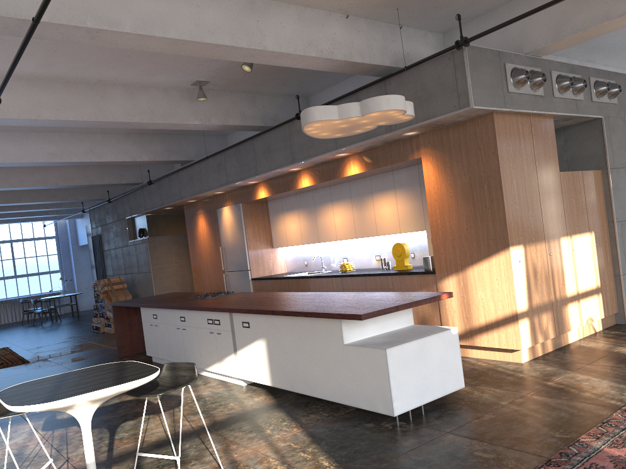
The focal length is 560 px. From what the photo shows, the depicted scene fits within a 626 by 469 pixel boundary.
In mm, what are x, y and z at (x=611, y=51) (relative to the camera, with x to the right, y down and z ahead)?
(4726, -2892, 8697)

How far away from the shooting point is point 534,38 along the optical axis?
6001 mm

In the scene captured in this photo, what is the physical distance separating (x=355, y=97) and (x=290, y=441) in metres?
4.16

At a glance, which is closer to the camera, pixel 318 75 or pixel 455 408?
pixel 455 408

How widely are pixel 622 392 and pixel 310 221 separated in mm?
5882

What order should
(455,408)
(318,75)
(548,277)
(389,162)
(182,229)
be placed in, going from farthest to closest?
(182,229) → (318,75) → (389,162) → (548,277) → (455,408)

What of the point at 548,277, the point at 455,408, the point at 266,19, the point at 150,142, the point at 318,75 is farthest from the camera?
the point at 150,142

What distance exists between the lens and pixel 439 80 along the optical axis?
5788 millimetres

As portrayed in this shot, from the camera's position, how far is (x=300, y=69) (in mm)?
7772

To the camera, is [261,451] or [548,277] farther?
[548,277]

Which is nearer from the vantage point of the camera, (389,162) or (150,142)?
(389,162)

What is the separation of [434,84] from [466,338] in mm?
2898

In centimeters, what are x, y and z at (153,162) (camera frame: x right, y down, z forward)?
(-305, -138, 1084)

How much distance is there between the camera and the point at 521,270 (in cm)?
594

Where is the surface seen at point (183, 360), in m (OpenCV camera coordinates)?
(-1.80, 1.75, 7.81)

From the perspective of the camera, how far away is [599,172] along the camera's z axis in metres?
7.13

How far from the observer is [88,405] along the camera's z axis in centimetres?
322

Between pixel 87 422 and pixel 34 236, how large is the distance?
20.4 metres

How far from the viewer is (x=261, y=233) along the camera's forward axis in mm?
10502

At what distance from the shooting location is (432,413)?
4707 millimetres

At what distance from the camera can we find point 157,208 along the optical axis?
1232 cm

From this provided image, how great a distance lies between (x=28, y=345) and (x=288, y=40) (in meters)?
10.9

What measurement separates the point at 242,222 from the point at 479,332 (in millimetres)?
5332
